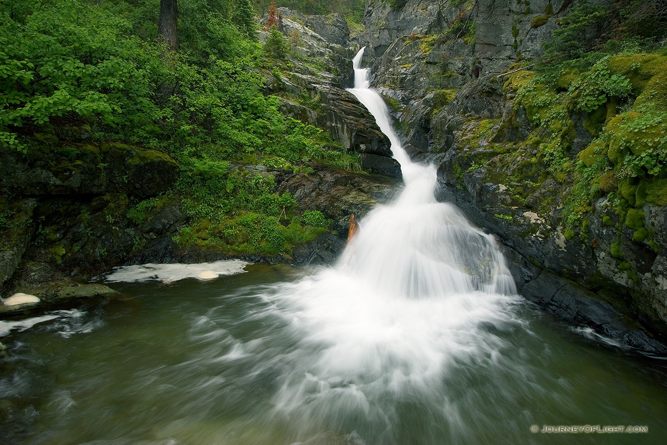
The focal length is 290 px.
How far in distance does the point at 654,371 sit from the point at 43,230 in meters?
12.5

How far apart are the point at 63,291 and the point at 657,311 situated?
11.1 meters

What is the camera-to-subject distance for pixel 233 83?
1222 centimetres

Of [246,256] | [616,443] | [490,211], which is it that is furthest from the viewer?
[246,256]

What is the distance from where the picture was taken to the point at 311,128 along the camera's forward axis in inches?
543

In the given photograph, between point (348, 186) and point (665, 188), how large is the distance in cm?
814

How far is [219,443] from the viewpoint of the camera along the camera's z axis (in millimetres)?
3355

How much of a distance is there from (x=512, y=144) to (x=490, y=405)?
6.67 meters

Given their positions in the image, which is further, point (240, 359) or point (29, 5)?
point (29, 5)

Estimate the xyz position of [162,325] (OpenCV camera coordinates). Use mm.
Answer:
(-3315, 2003, 5672)

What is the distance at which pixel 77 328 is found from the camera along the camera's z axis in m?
5.29

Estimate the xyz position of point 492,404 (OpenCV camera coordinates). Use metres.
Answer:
(2.29, 2.62, 4.23)

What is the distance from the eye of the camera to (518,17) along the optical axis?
1215cm

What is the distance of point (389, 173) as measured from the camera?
1355 centimetres

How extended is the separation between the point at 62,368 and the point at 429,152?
15.2 meters

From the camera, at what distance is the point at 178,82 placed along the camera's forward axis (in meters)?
10.3

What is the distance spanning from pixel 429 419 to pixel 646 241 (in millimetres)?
4364

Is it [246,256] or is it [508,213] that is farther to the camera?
[246,256]

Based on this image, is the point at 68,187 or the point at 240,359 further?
the point at 68,187

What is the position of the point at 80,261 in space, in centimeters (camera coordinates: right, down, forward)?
(-640, 99, 739)

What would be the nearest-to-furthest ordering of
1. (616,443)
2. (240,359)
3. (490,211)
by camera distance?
1. (616,443)
2. (240,359)
3. (490,211)

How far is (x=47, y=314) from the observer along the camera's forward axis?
18.3 feet

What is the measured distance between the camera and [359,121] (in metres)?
14.5
